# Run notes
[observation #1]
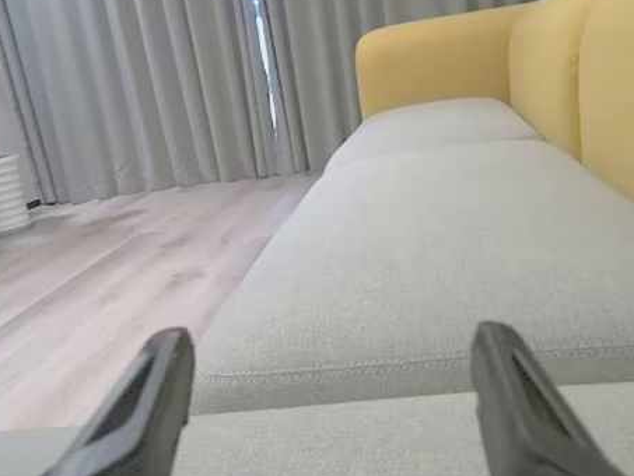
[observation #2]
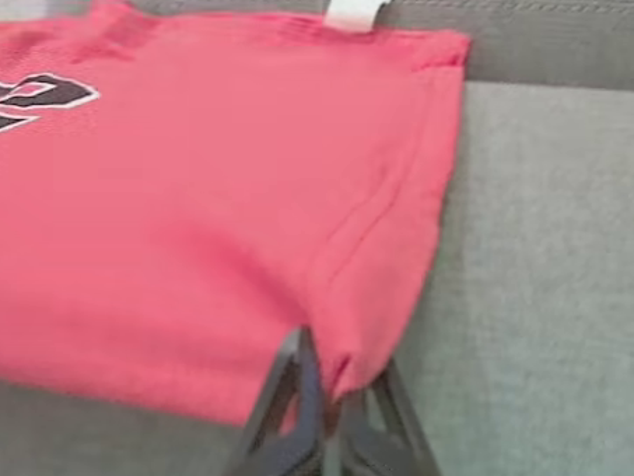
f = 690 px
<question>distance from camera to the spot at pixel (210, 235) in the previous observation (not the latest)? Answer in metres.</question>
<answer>2.65m</answer>
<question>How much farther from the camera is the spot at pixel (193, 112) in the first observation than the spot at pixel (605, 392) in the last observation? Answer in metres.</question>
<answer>3.65m</answer>
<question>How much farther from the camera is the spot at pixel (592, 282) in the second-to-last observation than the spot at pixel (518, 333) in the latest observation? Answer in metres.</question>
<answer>0.47m</answer>
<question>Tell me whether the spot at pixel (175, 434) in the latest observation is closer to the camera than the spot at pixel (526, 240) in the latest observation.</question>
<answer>yes</answer>
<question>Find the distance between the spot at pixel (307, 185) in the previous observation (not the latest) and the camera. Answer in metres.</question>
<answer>3.35m</answer>
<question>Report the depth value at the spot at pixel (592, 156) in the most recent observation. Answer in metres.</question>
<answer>0.24m</answer>
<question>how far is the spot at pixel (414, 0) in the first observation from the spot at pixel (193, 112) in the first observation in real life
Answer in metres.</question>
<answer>1.29m</answer>
